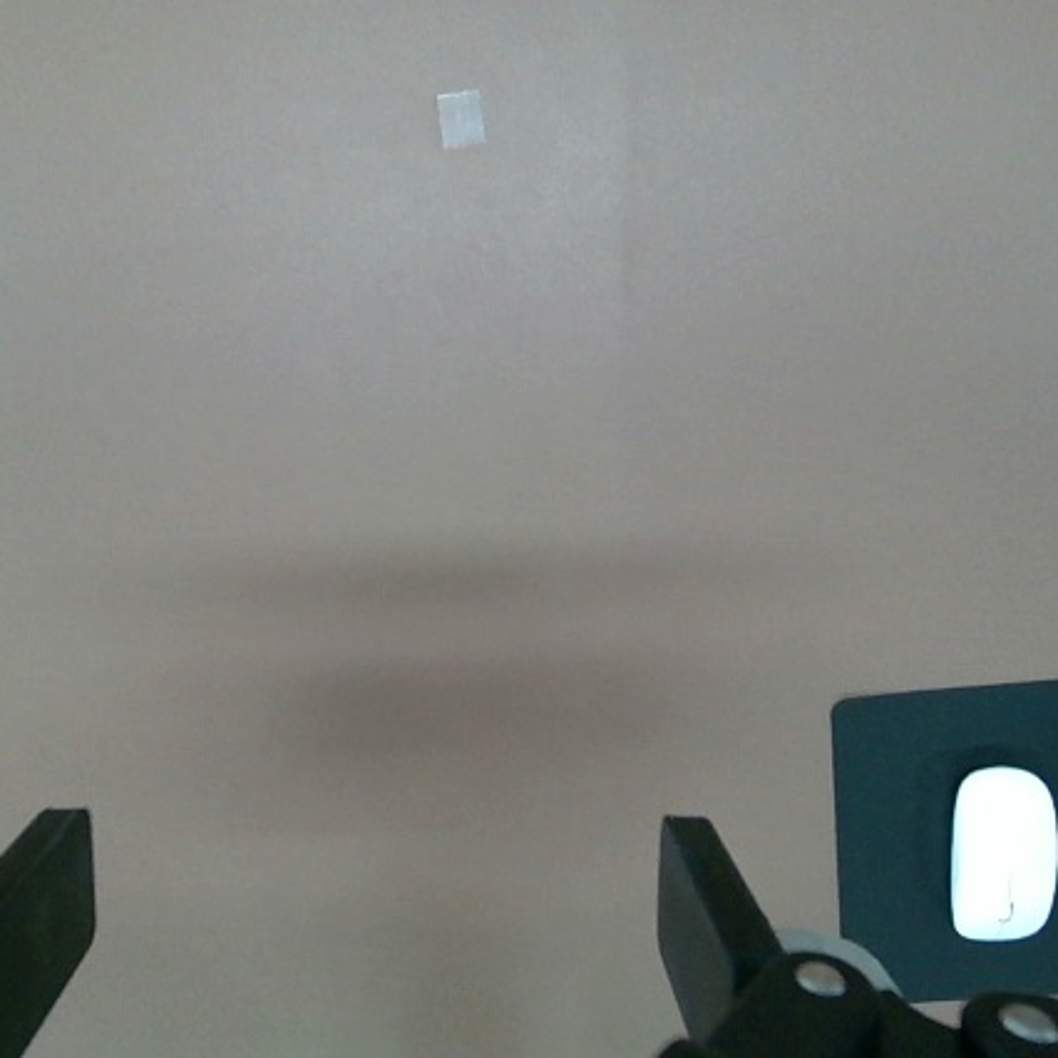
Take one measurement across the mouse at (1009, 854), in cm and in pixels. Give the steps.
Real span ≈ 6.1 cm
Endpoints: (952, 854), (1056, 854)
Span in the image = 1056 − 952 = 104 px
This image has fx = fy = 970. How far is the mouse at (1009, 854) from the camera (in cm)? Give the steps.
Depth = focal length × real span / span in the image = 970 × 6.1 / 104 = 56.9 cm
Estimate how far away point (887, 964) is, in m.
0.600
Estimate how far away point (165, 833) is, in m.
0.610
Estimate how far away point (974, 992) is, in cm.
60.0
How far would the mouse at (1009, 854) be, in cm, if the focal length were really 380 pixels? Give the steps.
Depth = focal length × real span / span in the image = 380 × 6.1 / 104 = 22.3 cm
